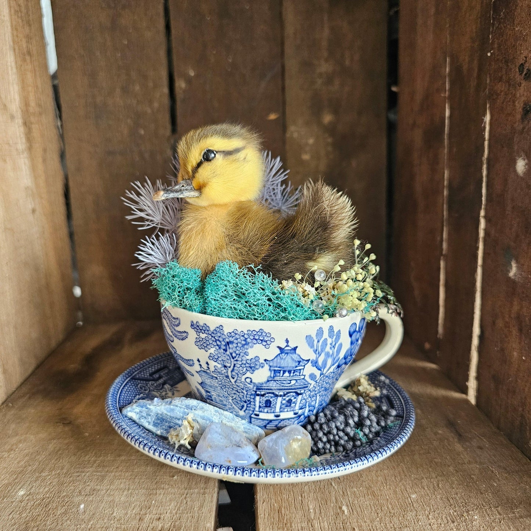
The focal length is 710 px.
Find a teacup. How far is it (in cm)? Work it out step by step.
Location: (272, 361)
Edges: (179, 361), (393, 354)
Size in the image = sqrt((393 - 179)^2 + (361 - 354)^2) = 214 px
Real size: about 10.2 cm
Depth = focal length * real size / size in the image = 710 * 10.2 / 214 = 33.8 cm
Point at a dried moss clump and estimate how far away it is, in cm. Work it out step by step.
Location: (251, 296)
Edges: (204, 284), (320, 316)
Size in the image = sqrt((320 - 204)^2 + (316 - 284)^2) = 120 px
Real size: about 5.6 cm
Depth = focal length * real size / size in the image = 710 * 5.6 / 120 = 33.1 cm
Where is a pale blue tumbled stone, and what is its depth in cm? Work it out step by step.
Location: (180, 410)
Edges: (122, 409), (262, 430)
Size in the image = sqrt((262 - 122)^2 + (430 - 409)^2) = 142 px
Real size: about 6.9 cm
Depth = focal length * real size / size in the image = 710 * 6.9 / 142 = 34.5 cm
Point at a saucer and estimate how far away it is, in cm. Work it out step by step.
Location: (183, 458)
Edges: (105, 407), (398, 447)
Size in the image = sqrt((398 - 105)^2 + (447 - 407)^2) = 296 px
Real size: about 13.7 cm
Depth = focal length * real size / size in the image = 710 * 13.7 / 296 = 32.9 cm
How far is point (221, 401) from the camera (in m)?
0.35
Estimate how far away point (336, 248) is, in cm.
35.2
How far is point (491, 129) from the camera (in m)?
0.36
